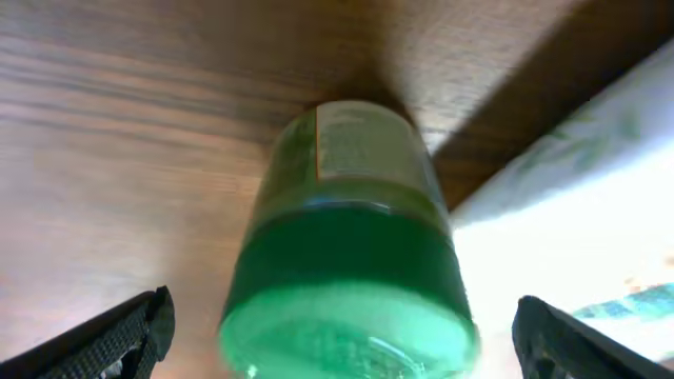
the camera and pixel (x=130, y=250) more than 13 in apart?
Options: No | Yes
No

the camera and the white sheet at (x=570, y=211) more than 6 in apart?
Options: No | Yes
No

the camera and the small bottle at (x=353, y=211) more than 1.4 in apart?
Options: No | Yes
Yes

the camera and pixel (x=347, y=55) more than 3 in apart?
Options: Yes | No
Yes

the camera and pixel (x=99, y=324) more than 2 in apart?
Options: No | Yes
Yes

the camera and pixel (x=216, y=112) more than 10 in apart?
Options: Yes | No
No

